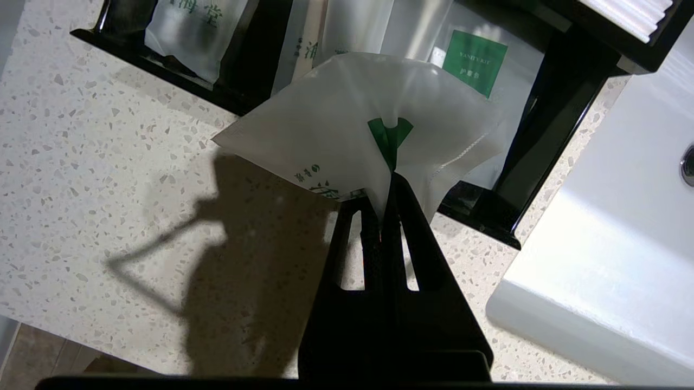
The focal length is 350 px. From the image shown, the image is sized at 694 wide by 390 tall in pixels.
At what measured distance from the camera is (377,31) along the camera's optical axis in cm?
16.4

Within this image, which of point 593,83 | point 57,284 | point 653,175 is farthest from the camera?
point 653,175

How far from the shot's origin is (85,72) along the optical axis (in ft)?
0.63

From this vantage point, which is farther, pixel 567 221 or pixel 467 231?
pixel 567 221

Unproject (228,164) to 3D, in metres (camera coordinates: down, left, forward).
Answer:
(-0.021, 0.069, 0.207)

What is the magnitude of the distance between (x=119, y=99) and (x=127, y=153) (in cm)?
3.0

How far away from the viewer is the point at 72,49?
0.19 metres

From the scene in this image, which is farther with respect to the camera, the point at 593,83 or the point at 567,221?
the point at 567,221

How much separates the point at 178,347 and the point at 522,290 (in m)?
0.32

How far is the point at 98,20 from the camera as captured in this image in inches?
5.46

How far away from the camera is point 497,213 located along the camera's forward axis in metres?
0.18

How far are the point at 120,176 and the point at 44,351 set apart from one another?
0.48 m

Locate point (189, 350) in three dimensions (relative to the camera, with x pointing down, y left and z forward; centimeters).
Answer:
(9.9, 10.3, 23.2)

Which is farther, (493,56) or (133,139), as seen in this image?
(133,139)

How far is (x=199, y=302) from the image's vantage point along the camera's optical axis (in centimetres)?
22.5

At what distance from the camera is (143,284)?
22.0 cm

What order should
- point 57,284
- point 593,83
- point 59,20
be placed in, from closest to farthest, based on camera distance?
point 593,83
point 59,20
point 57,284

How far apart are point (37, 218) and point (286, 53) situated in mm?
176

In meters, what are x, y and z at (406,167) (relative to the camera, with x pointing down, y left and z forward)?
(-0.012, -0.023, 0.135)

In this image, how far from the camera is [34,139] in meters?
0.20

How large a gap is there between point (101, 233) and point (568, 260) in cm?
42.8

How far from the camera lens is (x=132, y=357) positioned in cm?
23.1

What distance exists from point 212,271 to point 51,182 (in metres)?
0.10
